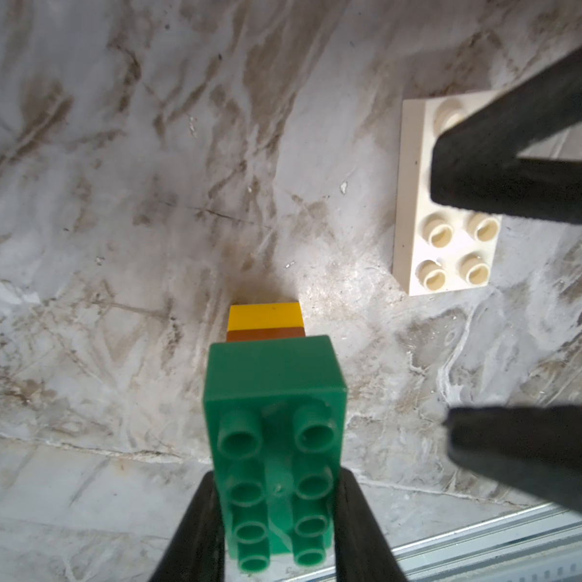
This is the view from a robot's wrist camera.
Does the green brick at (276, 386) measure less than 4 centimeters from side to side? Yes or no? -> yes
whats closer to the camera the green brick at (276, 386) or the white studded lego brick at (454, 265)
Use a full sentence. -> Comparing the green brick at (276, 386) and the white studded lego brick at (454, 265), the smaller distance from the camera belongs to the green brick.
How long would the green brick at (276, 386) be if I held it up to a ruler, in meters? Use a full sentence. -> Measured end to end, the green brick at (276, 386) is approximately 0.060 meters.
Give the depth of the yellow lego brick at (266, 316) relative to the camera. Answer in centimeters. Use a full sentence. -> The yellow lego brick at (266, 316) appears at a camera distance of 13.8 centimeters.
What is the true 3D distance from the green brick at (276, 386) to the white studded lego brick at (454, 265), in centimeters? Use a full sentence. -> The green brick at (276, 386) and the white studded lego brick at (454, 265) are 9.1 centimeters apart.
